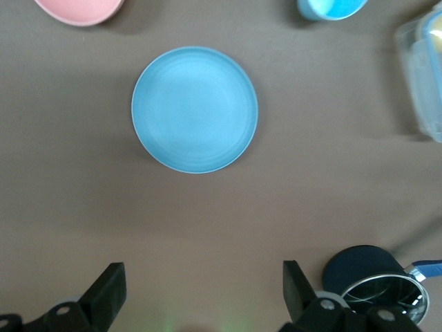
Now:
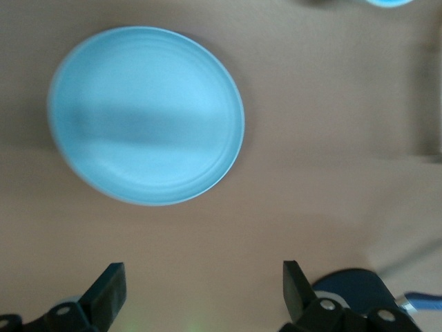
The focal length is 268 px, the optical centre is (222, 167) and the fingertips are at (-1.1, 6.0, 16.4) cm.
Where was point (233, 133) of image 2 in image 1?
[251, 118]
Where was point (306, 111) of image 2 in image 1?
[304, 101]
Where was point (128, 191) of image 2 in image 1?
[177, 164]
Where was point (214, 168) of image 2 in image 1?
[237, 145]
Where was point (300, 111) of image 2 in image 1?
[299, 101]
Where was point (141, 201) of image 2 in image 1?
[186, 171]
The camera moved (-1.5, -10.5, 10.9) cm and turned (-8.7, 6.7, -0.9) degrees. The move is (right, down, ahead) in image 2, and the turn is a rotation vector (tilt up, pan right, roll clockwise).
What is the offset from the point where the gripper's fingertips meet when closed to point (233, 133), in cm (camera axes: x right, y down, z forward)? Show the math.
In image 1: (251, 118)
Lens distortion: small
With the camera's turn undone = (251, 118) rotated by (8.7, -6.7, 0.9) degrees = (221, 75)
Parallax in y = 75 - 133 = -58 px
Pixels from centre = 75 - 167 = -92 px
Depth = (focal length · move down - pixels from centre · move ahead) / parallax = (268 · (-10.5) - (-92) · 10.9) / (-58) = (-2814 - (-1002.8)) / (-58) = -1811.2 / (-58) = 31.2 cm
Right of the camera = (x - centre x) · depth / focal length = (233 - 222) · 31.2 / 268 = 1.3 cm
Down from the camera = (y - centre y) · depth / focal length = (133 - 167) · 31.2 / 268 = -4.0 cm
Offset = (right, down, depth) - fingertips = (1.3, -4.0, 31.2) - (-1.1, 6.0, 16.4) = (2.4, -10.0, 14.8) cm
Between the fingers? no
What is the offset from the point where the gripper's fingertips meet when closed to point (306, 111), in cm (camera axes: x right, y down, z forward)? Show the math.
In image 1: (304, 101)
Lens distortion: small
With the camera's turn undone = (304, 101) rotated by (8.7, -6.7, 0.9) degrees = (275, 60)
Parallax in y = 60 - 111 = -51 px
Pixels from centre = 60 - 167 = -107 px
Depth = (focal length · move down - pixels from centre · move ahead) / parallax = (268 · (-10.5) - (-107) · 10.9) / (-51) = (-2814 - (-1166.3)) / (-51) = -1647.7 / (-51) = 32.3 cm
Right of the camera = (x - centre x) · depth / focal length = (306 - 222) · 32.3 / 268 = 10.1 cm
Down from the camera = (y - centre y) · depth / focal length = (111 - 167) · 32.3 / 268 = -6.7 cm
Offset = (right, down, depth) - fingertips = (10.1, -6.7, 32.3) - (-1.1, 6.0, 16.4) = (11.2, -12.7, 15.9) cm
Between the fingers? no
